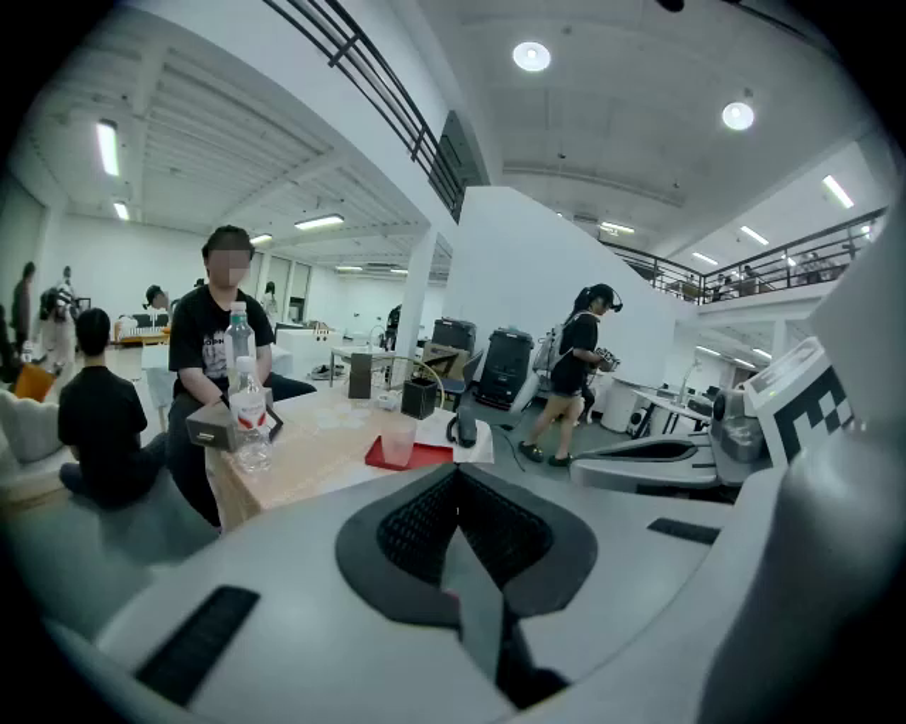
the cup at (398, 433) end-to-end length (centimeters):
10.8
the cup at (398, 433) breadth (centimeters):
7.0
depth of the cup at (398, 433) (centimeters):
40.4
